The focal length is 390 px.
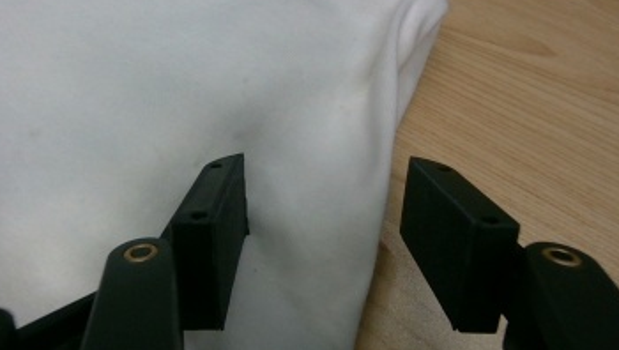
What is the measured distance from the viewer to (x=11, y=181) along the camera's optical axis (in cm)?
10.4

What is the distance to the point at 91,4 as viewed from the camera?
13.8 cm

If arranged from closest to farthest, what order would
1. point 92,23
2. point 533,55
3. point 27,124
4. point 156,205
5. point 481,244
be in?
point 481,244, point 156,205, point 27,124, point 92,23, point 533,55

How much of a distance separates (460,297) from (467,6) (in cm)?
15.0

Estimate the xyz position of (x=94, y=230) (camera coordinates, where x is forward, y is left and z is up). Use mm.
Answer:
(95, 54, -14)

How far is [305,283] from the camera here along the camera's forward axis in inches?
4.20

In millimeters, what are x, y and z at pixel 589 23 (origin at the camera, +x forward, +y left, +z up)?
(182, -130, 71)

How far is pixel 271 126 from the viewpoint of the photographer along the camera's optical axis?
0.11 metres

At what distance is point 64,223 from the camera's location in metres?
0.10

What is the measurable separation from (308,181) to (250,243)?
0.02 m

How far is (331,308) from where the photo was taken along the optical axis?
105mm

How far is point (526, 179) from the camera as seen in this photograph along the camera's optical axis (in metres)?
0.14

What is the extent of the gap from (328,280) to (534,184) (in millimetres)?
81

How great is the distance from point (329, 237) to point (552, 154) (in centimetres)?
9.6

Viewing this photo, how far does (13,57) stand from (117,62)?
0.115 feet

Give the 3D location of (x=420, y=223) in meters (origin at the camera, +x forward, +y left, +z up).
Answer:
(0.090, -0.025, -0.011)

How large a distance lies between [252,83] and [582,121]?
0.13m

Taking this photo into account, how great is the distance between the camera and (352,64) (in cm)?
12.7

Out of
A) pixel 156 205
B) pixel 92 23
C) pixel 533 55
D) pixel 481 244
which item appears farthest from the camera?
pixel 533 55

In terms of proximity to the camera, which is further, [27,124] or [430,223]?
[27,124]

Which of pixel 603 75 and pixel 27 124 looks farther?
pixel 603 75

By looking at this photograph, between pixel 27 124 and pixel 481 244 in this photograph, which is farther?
pixel 27 124

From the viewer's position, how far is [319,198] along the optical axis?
0.321ft
